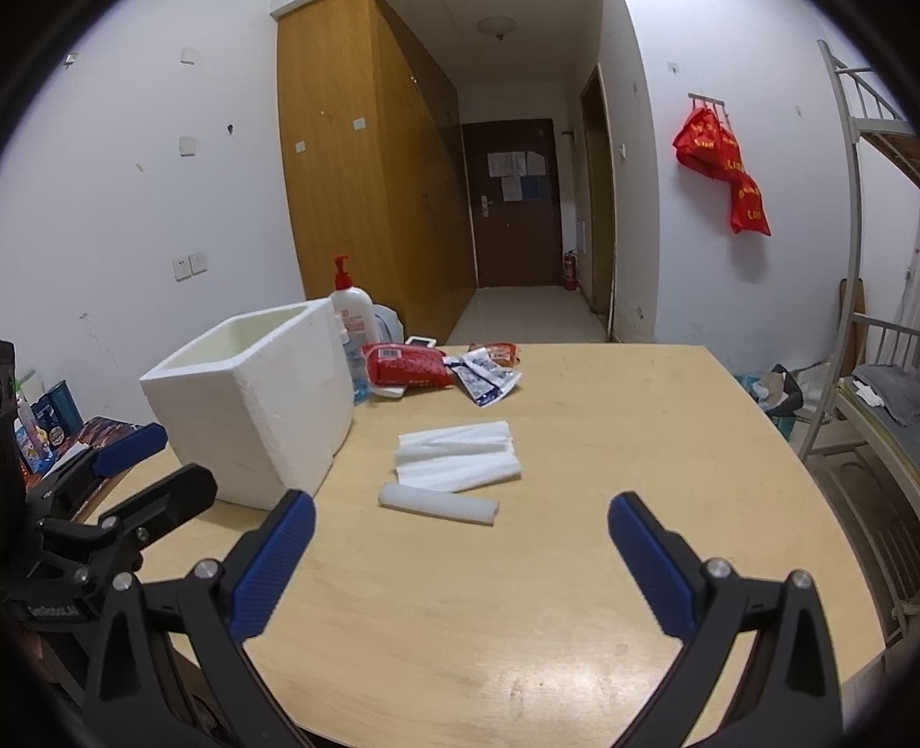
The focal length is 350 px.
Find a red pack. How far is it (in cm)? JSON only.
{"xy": [394, 365], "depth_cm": 46.2}
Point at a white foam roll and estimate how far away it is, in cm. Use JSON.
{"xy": [442, 504], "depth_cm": 29.2}
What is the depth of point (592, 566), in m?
0.227
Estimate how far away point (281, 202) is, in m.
1.498
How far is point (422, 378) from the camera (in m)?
0.476
